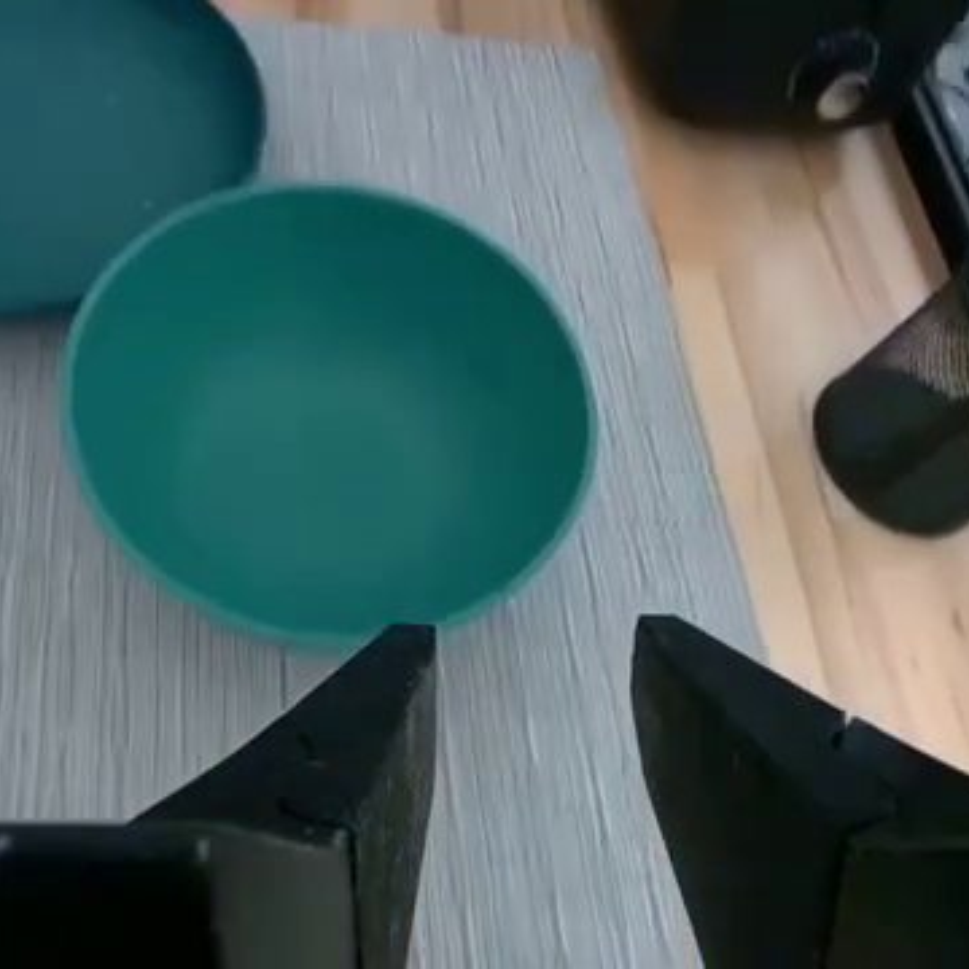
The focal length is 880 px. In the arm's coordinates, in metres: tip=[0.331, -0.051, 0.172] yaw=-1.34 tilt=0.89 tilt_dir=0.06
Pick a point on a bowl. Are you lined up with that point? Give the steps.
Bowl: pixel (324, 405)
Where the gripper would land, going straight down: (370, 835)
Error right in the picture ≈ -0.027 m
Error up in the picture ≈ 0.140 m
Picture right, in the arm's axes = (cos(yaw), sin(yaw)) = (cos(-1.34), sin(-1.34)) = (0.229, -0.973)
Picture up, in the arm's axes = (-sin(yaw), cos(yaw)) = (0.973, 0.229)
Move = error right * picture right + error up * picture up = -0.027 * (0.229, -0.973) + 0.140 * (0.973, 0.229) = (0.130, 0.058) m
Target = tip + move = (0.331, -0.051) + (0.130, 0.058) = (0.461, 0.007) m
Length of the move = sqrt(0.130^2 + 0.058^2) = 0.142 m
Lined up (within 0.02 m)? 0.142 >= 0.02, so no
